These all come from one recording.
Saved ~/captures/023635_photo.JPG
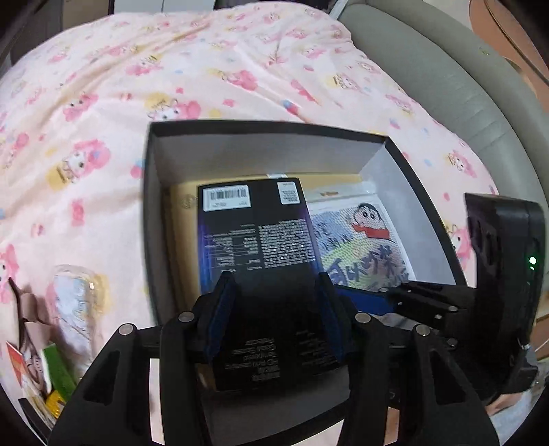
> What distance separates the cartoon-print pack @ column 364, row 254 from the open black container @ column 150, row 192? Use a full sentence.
The distance of the cartoon-print pack @ column 364, row 254 from the open black container @ column 150, row 192 is about 20.9 centimeters.
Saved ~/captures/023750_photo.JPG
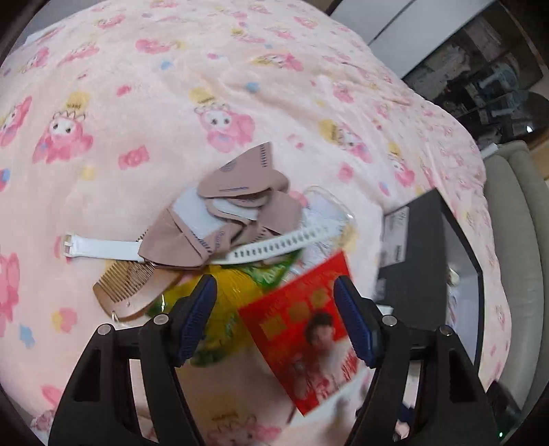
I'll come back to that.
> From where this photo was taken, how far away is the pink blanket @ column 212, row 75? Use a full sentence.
The pink blanket @ column 212, row 75 lies at roughly 22.5 centimeters from the camera.
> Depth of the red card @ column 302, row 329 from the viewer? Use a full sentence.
The red card @ column 302, row 329 has a depth from the camera of 12.8 centimeters.
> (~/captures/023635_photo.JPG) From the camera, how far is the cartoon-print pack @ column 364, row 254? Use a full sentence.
The distance from the camera to the cartoon-print pack @ column 364, row 254 is 21.3 centimeters.
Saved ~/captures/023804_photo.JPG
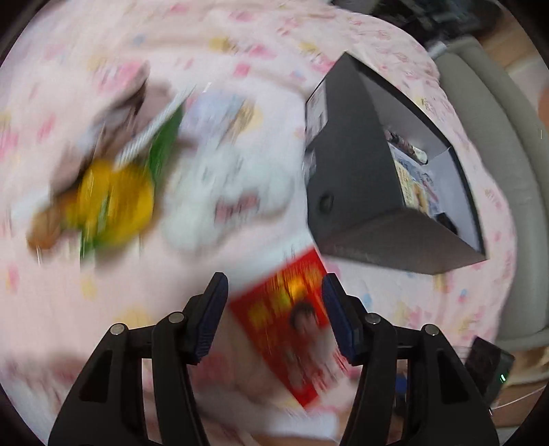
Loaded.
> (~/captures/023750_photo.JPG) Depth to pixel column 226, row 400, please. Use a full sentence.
Measured from the camera, pixel column 226, row 400 is 11.7 centimeters away.
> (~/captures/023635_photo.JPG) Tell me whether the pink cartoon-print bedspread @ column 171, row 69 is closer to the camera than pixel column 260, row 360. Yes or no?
No.
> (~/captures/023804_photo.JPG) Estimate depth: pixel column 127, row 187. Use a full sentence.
The camera is separated from pixel column 127, row 187 by 11.1 centimeters.
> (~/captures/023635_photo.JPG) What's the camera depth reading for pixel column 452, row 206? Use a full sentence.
The camera's distance to pixel column 452, row 206 comes out to 27.3 centimeters.
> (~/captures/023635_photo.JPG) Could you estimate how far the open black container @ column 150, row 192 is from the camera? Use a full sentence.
Measured from the camera, the open black container @ column 150, row 192 is 12.5 centimeters away.
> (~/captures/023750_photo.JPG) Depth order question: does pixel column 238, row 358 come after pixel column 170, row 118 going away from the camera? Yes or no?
No.
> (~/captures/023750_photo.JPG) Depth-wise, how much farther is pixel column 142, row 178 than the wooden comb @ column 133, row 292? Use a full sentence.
Pixel column 142, row 178 is more remote from the camera than the wooden comb @ column 133, row 292 by 3.2 centimeters.
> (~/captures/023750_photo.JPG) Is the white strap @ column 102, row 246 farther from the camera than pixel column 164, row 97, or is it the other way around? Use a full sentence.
Measured from the camera, the farther of the white strap @ column 102, row 246 and pixel column 164, row 97 is pixel column 164, row 97.
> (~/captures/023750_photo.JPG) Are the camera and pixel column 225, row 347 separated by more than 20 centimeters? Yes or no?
No.
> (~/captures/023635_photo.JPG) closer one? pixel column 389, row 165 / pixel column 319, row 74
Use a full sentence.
Of pixel column 389, row 165 and pixel column 319, row 74, the camera is closer to pixel column 389, row 165.
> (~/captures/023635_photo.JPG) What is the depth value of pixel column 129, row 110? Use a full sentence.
Relative to the camera, pixel column 129, row 110 sits at a depth of 22.2 centimeters.
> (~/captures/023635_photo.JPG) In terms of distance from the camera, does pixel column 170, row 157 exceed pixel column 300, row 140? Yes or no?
No.
